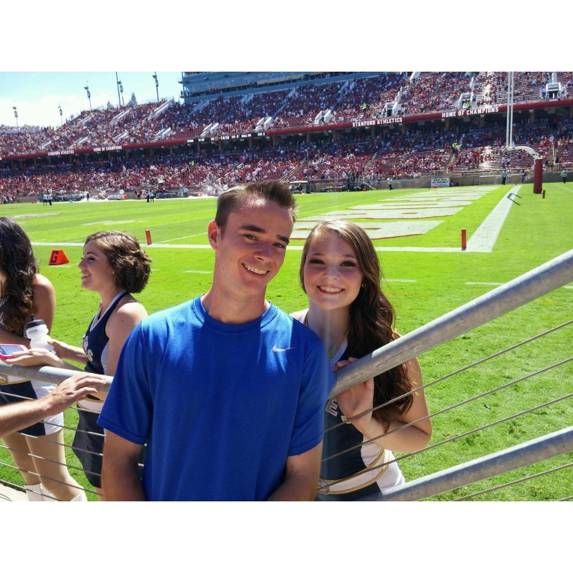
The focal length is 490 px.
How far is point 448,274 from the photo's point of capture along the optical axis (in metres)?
8.56

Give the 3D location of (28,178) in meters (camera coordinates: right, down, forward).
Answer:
(-20.43, -8.58, 38.59)

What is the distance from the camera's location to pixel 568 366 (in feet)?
15.0

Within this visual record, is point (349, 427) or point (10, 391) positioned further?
point (10, 391)

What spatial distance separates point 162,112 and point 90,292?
2669cm

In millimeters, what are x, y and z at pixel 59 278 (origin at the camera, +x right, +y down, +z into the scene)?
(-4898, -175, 10484)

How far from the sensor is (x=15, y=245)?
2797 millimetres

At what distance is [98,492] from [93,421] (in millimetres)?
318

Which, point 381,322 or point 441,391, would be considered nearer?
point 381,322

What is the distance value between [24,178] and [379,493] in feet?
143

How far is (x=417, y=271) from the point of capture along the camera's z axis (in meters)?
9.02

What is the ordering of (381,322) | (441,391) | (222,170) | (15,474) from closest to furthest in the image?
(381,322)
(15,474)
(441,391)
(222,170)

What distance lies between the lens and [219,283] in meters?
1.31

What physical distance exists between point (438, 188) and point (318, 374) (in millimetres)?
35311

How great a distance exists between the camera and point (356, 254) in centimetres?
160

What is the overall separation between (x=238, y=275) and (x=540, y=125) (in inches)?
1773

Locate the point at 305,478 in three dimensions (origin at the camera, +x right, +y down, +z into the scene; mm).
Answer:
(50, 510, 1296)

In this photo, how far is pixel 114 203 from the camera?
37469 mm

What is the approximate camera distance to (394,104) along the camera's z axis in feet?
141

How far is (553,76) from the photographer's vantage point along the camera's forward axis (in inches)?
1442

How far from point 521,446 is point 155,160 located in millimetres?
38398

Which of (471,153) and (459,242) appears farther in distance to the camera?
(471,153)

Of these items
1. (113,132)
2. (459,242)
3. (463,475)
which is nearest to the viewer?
(463,475)
